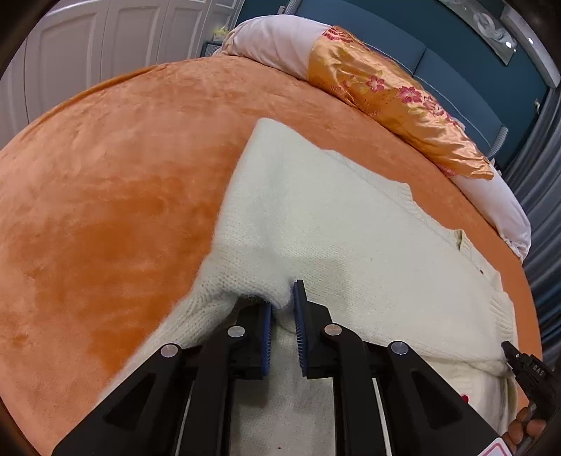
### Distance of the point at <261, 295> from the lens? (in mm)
Roughly 96 mm

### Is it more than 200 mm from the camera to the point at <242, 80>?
Yes

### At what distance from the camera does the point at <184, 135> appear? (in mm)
Roughly 181 mm

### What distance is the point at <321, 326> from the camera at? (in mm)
Roughly 80 mm

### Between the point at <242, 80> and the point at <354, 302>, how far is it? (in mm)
Roughly 458 mm

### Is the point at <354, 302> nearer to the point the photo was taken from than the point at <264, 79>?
Yes

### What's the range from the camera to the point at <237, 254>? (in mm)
Roughly 102 mm

